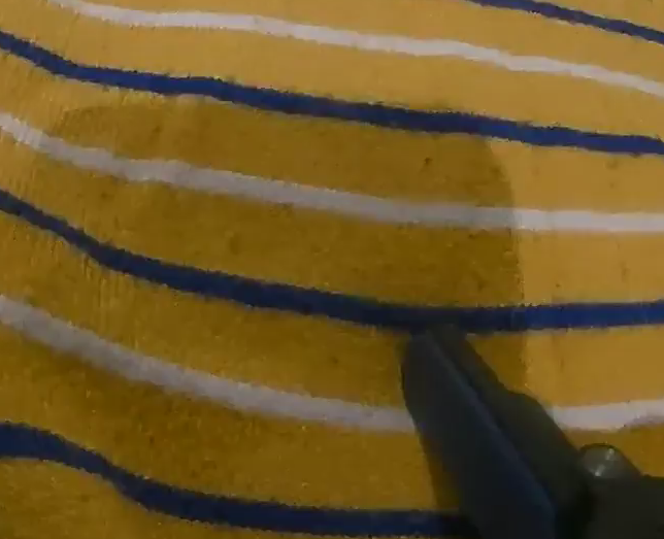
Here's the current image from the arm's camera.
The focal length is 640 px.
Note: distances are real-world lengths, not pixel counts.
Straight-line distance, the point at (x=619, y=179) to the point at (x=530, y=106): 2.8 cm.
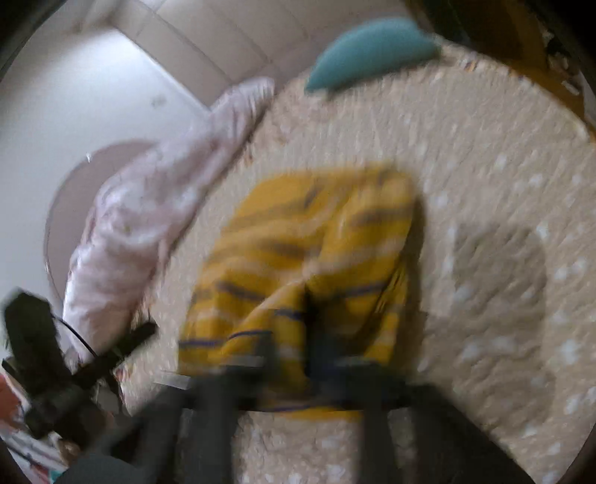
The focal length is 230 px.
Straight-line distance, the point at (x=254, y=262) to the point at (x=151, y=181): 60.7 cm.
